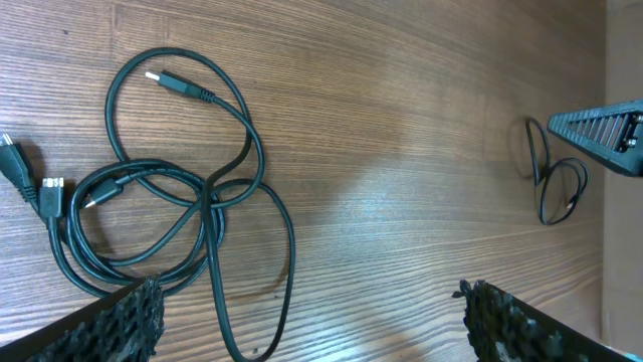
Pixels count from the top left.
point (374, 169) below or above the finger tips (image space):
above
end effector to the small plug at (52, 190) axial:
12 cm
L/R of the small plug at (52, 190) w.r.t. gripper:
left
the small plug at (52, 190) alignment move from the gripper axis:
left by 18 cm / down by 3 cm
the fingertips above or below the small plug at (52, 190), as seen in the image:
below
